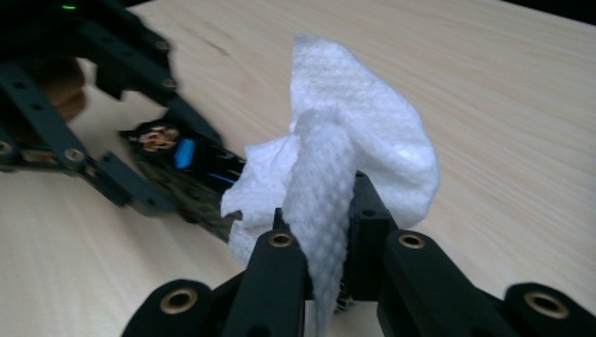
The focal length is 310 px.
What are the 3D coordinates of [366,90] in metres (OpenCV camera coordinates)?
(0.023, -0.026, 0.100)

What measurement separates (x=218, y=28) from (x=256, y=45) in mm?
67

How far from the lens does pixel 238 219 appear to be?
108 millimetres

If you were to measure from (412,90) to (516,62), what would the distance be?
12.1cm

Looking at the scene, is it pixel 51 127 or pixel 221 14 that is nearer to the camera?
pixel 51 127

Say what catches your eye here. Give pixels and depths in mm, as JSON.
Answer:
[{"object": "crumpled white wipe", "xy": [352, 153], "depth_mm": 90}]

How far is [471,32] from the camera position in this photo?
1.119 feet

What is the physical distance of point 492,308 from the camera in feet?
0.157

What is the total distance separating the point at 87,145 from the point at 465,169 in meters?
0.284

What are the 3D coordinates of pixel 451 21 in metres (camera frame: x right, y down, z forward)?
(0.184, -0.175, 0.361)

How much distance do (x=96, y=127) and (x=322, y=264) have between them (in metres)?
0.255

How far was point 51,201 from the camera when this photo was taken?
203 mm

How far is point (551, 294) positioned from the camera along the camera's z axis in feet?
0.175

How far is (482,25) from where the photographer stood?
1.155 ft

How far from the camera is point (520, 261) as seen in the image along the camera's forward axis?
0.551 ft

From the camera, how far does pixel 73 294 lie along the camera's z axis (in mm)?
163

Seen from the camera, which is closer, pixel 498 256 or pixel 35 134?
pixel 35 134

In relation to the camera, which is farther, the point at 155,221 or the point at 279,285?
the point at 155,221
